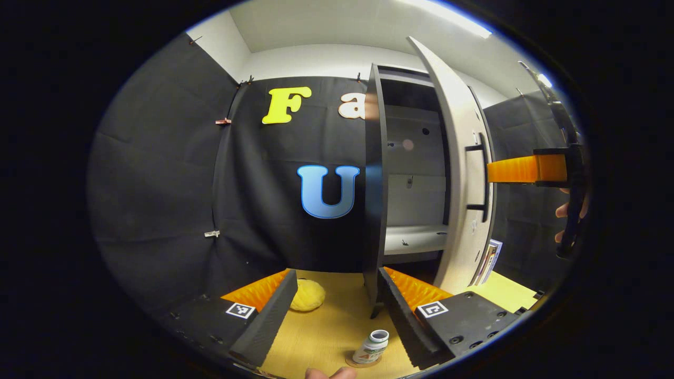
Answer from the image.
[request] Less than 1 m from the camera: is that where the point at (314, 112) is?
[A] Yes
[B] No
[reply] [A]
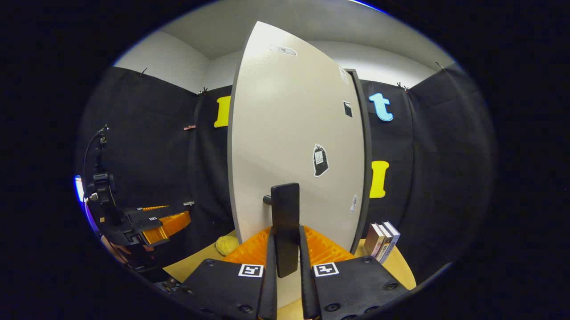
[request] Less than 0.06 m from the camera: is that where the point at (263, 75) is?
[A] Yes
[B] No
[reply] [B]
